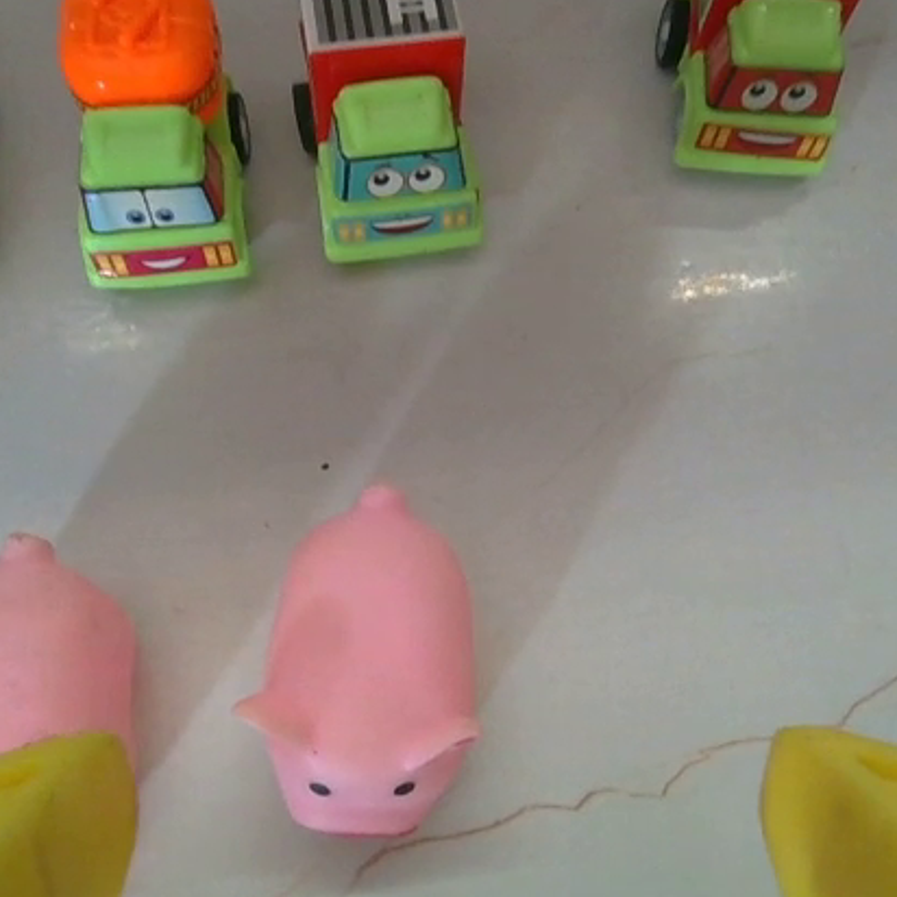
> Were the wrist camera rolled upside down about its lens axis, would the pink pig toy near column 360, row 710 show up to the left or right of the orange-topped truck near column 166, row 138?
left
> Which of the pink pig toy or the orange-topped truck sits with a smaller gap to the image's upper border?
the orange-topped truck
> If a marble started at the orange-topped truck and rolled straight toward the right edge of the photo, would it cross the photo's centre line?
yes
